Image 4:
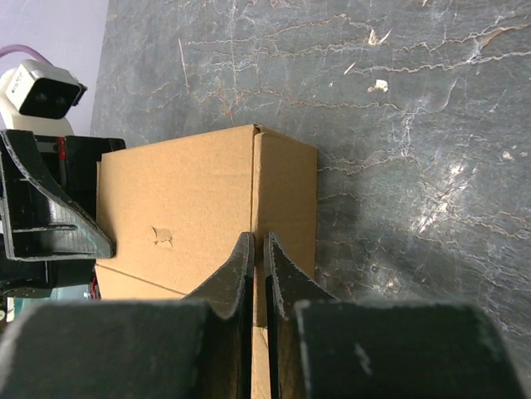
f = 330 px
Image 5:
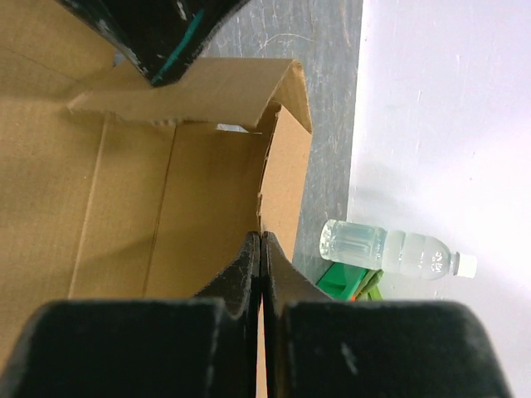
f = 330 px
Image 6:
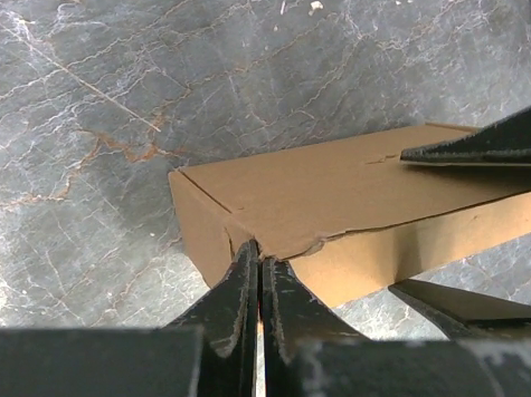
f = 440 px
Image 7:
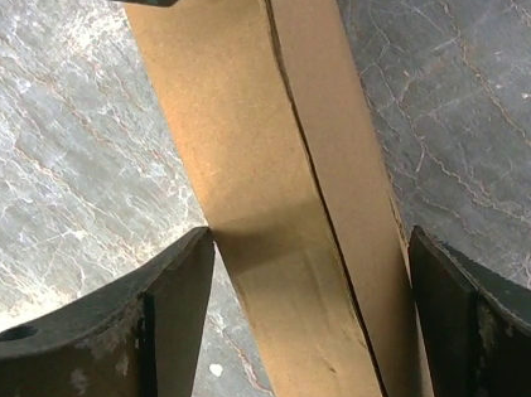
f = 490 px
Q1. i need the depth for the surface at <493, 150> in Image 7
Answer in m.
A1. 0.213 meters.

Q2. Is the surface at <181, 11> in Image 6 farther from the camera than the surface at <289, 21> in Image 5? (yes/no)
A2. No.

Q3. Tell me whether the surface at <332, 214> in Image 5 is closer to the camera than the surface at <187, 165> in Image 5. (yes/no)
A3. No.

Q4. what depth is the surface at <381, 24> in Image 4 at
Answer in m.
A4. 0.157 meters.

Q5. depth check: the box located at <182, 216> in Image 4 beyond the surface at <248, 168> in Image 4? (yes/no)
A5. Yes.

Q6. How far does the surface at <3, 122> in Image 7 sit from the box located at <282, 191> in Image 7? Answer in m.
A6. 0.173 meters.

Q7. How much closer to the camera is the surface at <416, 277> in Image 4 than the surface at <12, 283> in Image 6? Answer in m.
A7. 0.075 meters.

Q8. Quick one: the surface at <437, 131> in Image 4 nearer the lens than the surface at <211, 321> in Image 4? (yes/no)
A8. No.

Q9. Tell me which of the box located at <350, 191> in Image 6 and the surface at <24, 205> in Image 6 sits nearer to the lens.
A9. The box located at <350, 191> in Image 6.

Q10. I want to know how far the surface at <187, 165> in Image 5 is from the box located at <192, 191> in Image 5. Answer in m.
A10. 0.017 meters.

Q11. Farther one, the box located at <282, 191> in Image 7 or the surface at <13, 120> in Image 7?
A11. The surface at <13, 120> in Image 7.

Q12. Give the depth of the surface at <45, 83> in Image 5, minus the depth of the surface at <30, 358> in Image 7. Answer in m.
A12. 0.080 meters.

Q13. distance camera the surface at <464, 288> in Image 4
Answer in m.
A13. 0.127 meters.

